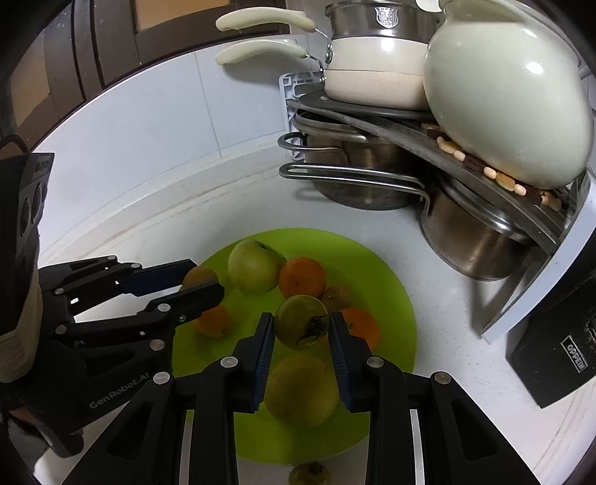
The spot at pixel (319,428) sits 0.125m from the camera.
Comparing the green fruit @ (302,325) with the plate @ (387,284), the nearer to the camera is the green fruit.
Going straight from the green fruit @ (302,325) to the plate @ (387,284) covers 0.116m.
